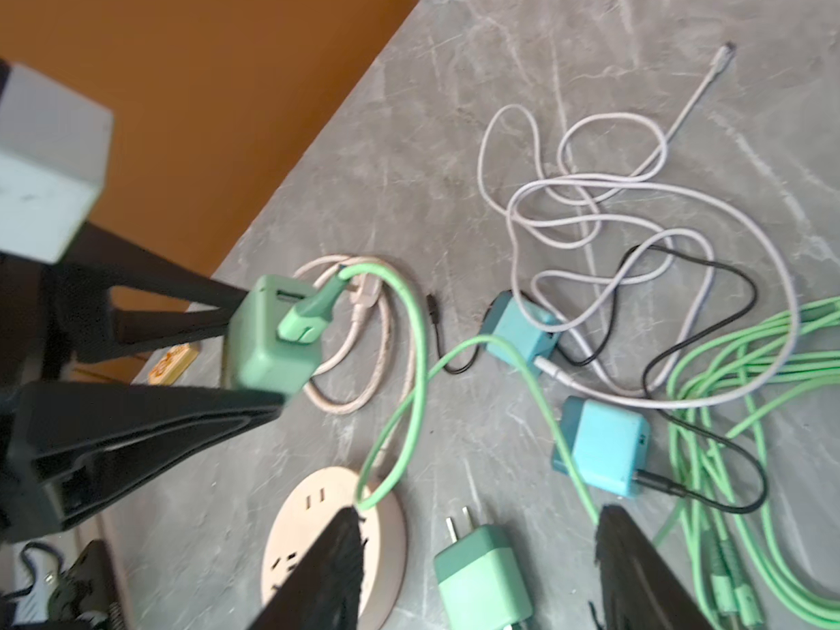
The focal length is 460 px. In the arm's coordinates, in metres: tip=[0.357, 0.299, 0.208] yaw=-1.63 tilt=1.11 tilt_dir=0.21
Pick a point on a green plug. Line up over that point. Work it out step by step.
Green plug: at (478, 573)
Where the gripper would land: (648, 559)
Error right in the picture ≈ -0.086 m
Error up in the picture ≈ -0.005 m
Picture right, in the arm's axes = (cos(yaw), sin(yaw)) = (cos(-1.63), sin(-1.63)) = (-0.059, -0.998)
Picture up, in the arm's axes = (-sin(yaw), cos(yaw)) = (0.998, -0.059)
Move = error right · picture right + error up · picture up = -0.086 · (-0.059, -0.998) + (-0.005) · (0.998, -0.059) = (0.000, 0.086) m
Target = tip + move = (0.357, 0.299) + (0.000, 0.086) = (0.357, 0.385) m
Distance to move = √(0.000² + 0.086²) = 0.086 m
Lined up before the move (within 0.02 m)? 0.086 ≥ 0.02, so no
